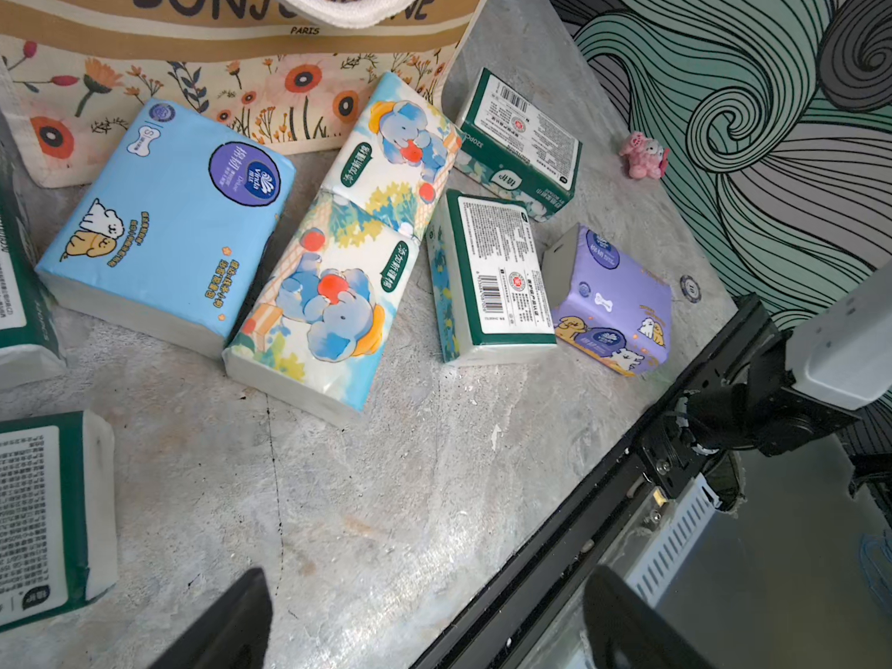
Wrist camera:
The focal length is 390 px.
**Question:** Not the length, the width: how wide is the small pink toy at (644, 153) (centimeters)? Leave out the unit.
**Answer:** 7.0

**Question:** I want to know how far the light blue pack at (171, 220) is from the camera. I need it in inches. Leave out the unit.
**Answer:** 9.6

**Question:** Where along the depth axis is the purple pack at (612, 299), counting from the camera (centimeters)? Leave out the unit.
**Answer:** 39.4

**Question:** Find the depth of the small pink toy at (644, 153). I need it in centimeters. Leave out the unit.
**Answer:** 56.5

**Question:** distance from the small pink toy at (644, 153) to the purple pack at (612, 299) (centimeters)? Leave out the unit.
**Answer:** 30.6

